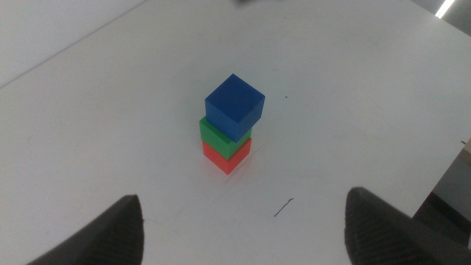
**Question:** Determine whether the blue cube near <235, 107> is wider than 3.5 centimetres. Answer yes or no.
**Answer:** yes

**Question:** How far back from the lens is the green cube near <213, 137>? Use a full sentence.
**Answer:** Looking through the camera, the green cube near <213, 137> is about 42.4 centimetres away.

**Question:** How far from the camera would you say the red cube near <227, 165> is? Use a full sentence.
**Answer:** The depth of the red cube near <227, 165> is 46.9 centimetres.

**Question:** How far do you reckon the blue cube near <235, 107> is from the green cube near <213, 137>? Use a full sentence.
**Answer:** The distance separating the blue cube near <235, 107> and the green cube near <213, 137> is roughly 6.4 centimetres.

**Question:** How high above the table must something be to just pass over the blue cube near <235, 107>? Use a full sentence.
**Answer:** Measured up from the table, the highest point of the blue cube near <235, 107> is at 15.7 centimetres.

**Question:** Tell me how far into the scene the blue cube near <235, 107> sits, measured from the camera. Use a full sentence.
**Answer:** The distance from the camera to the blue cube near <235, 107> comes out to 37.9 centimetres.

